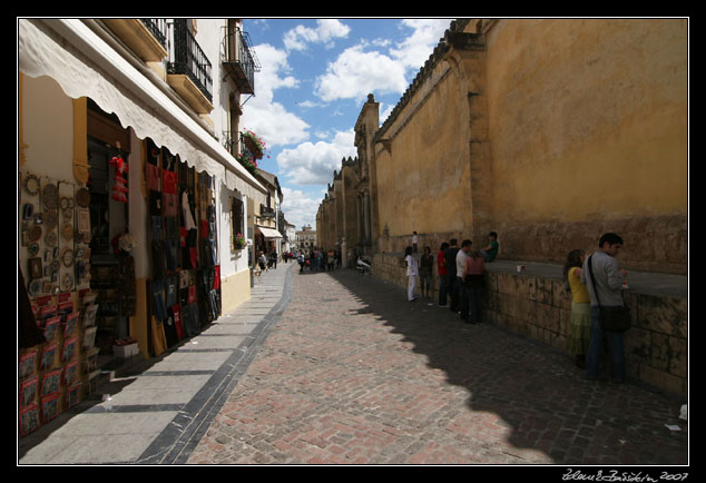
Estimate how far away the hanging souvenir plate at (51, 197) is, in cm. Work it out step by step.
Endpoints: (50, 182), (50, 209)
True size ≈ 25.0 cm
Size in the image = 209 - 182 = 27 px
Focal length ≈ 410 px
Depth = focal length × true size / size in the image = 410 × 25.0 / 27 = 379.6 cm
